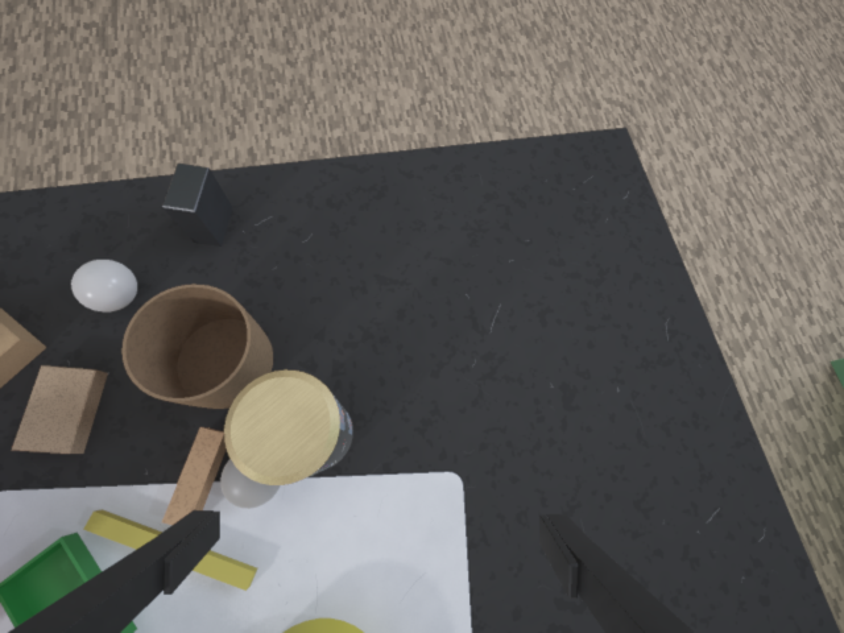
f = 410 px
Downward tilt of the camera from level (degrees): 71 deg
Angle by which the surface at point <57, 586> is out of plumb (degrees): 90 deg
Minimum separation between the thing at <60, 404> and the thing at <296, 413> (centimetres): 13.7 cm
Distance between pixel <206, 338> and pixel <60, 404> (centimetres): 10.2 cm
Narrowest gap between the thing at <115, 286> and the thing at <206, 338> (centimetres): 4.6 cm
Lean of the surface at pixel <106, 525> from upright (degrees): 89 deg
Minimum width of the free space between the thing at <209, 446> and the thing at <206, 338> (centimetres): 1.4 cm
